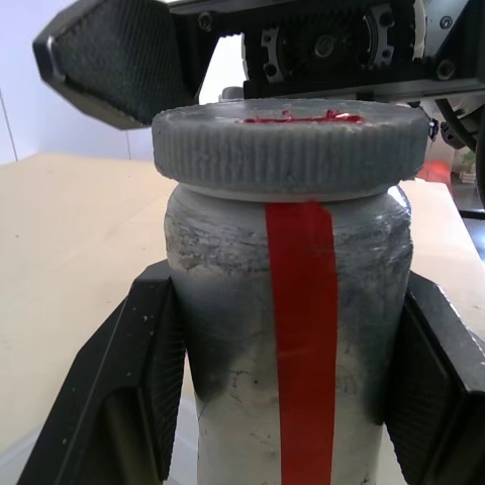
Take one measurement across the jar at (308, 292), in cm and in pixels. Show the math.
Physical size: about 4.1 cm
Edges: (176, 292), (404, 292)
Size in pixels = 404 - 176 = 228 px
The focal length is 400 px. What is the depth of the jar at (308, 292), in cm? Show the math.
Depth = focal length * physical size / size in pixels = 400 * 4.1 / 228 = 7.2 cm
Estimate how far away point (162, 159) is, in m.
0.066
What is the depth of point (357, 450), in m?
0.077
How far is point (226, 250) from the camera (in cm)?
6.2
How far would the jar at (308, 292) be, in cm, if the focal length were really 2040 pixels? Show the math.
Depth = focal length * physical size / size in pixels = 2040 * 4.1 / 228 = 36.7 cm
